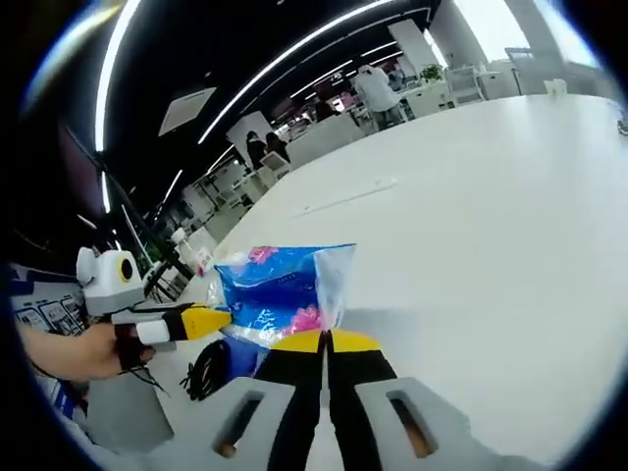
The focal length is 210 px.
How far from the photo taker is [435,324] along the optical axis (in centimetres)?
15.3

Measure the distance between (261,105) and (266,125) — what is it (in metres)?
0.586

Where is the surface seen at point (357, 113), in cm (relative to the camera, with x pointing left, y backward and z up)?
(-55.3, -287.9, 203.5)

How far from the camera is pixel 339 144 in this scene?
1067 millimetres

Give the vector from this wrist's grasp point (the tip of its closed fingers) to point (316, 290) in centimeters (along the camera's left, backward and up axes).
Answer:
(1.6, -0.8, 2.0)

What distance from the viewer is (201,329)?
0.482 ft

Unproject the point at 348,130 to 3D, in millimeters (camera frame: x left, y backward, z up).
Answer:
(-139, -1021, 592)

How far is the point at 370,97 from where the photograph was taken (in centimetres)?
208.8

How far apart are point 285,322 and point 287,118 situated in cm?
391.5

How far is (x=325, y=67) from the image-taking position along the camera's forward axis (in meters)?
3.733

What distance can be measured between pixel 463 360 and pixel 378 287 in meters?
0.128

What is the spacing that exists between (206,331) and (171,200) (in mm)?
5984

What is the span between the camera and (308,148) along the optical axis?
1.136m

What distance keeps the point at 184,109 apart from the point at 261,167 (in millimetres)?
1781

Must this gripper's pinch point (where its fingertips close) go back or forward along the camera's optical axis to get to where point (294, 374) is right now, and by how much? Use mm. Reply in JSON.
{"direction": "back", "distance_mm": 64}

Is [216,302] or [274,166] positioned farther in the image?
[274,166]

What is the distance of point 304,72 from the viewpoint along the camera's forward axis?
3.836 m

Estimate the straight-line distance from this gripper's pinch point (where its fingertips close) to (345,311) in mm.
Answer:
100

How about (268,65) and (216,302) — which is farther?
(268,65)

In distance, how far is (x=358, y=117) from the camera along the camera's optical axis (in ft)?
9.625

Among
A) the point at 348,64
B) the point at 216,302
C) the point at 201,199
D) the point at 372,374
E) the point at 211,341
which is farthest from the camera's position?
the point at 201,199

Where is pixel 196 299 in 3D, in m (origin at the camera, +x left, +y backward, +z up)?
(0.366, -0.498, -0.177)

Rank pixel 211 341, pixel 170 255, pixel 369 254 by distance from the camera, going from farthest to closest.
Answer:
1. pixel 170 255
2. pixel 211 341
3. pixel 369 254

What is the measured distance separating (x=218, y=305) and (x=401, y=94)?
315.4 centimetres

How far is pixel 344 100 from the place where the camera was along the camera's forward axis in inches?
109.99

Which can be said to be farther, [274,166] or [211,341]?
[274,166]

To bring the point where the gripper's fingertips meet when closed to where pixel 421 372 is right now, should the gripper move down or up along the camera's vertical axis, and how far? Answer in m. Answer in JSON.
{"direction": "down", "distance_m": 0.052}
